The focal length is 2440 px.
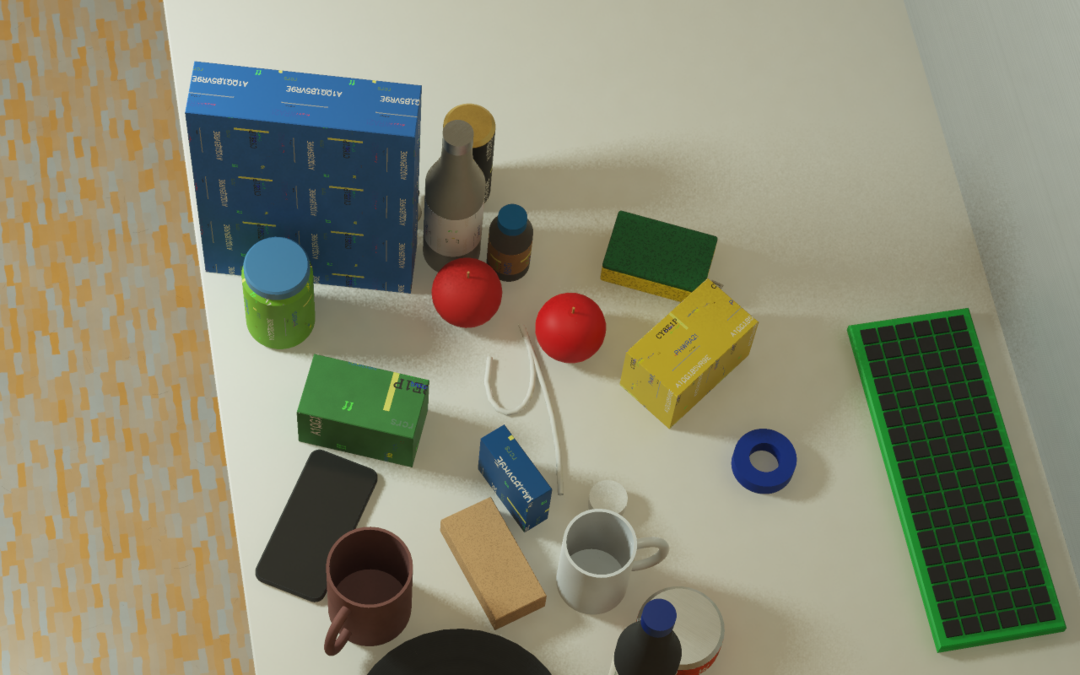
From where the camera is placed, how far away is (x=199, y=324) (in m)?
3.228

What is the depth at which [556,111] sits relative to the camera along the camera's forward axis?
2627mm

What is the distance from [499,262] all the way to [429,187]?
134 millimetres

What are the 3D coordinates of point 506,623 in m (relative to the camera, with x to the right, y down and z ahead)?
(-0.032, 0.277, 2.354)

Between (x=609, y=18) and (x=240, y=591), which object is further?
(x=240, y=591)

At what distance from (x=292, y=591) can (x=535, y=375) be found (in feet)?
1.105

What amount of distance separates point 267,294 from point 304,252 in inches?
2.23

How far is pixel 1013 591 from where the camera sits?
93.97 inches

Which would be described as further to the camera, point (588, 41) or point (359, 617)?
point (588, 41)

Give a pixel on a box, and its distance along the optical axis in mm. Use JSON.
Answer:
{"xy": [493, 563], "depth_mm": 2354}

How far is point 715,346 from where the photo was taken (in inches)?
95.43

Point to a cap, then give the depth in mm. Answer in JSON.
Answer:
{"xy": [608, 497], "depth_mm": 2407}

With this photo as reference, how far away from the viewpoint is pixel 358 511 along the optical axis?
7.850 ft

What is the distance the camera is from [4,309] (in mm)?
3221

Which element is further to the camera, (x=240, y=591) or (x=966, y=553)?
(x=240, y=591)

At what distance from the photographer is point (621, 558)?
237.4 cm

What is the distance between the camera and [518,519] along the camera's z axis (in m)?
2.395

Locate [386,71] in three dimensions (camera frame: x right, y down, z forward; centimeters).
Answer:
(-16.6, -28.8, 263.8)

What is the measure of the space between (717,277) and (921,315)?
21.5 centimetres
